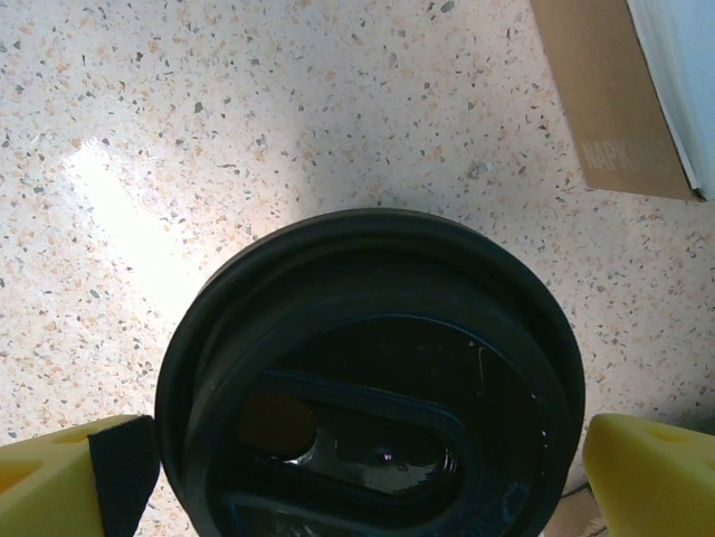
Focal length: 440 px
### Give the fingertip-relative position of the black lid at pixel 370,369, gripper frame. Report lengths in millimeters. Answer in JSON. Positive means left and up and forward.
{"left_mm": -1, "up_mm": 24, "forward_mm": -8}

